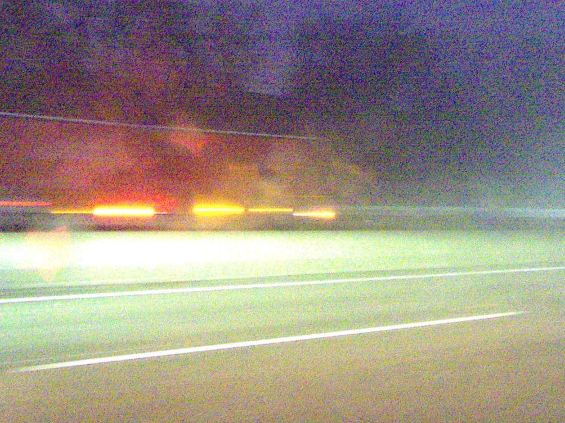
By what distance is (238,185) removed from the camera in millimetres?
24706

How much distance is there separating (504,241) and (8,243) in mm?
12178

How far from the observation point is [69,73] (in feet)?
160

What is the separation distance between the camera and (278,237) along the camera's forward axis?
12187 mm

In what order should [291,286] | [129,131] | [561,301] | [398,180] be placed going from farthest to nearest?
[398,180] > [129,131] > [291,286] > [561,301]

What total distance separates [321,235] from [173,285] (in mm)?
4008

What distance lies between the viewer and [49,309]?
7727 millimetres

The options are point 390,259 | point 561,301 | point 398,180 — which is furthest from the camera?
point 398,180

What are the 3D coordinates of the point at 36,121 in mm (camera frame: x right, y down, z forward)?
(-8999, -3190, 21122)

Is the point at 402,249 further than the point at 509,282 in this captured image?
Yes

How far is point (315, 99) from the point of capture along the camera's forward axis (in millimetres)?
61560

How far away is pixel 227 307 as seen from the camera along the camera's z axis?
7.86 m

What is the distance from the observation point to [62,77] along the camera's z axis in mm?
50459

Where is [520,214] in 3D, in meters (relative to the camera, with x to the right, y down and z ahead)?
(7.97, 0.10, 17.96)

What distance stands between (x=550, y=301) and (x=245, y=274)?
587 centimetres

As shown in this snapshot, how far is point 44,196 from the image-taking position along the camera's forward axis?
17.8m

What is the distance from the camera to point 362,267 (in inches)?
507

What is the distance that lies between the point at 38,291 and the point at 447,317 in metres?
6.25

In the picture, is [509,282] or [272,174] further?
[272,174]

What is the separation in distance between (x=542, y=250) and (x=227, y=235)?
9.72 m

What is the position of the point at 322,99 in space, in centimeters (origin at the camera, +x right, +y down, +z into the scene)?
(456, -1206, 6193)

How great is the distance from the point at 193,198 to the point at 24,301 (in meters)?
15.0

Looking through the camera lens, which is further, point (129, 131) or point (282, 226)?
point (129, 131)
